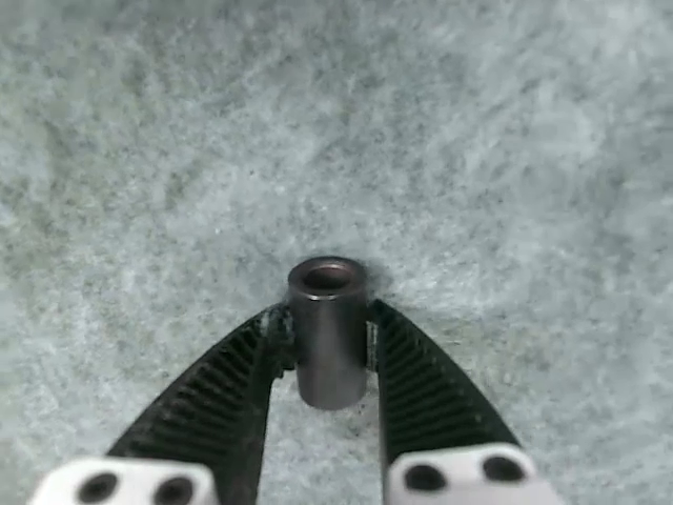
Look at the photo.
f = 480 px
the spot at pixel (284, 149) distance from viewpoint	10.0cm
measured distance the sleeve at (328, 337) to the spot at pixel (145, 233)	4.9cm
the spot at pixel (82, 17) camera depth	9.0cm
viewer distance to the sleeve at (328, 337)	10.6cm
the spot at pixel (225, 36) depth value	9.1cm
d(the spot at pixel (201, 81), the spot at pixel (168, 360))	7.3cm
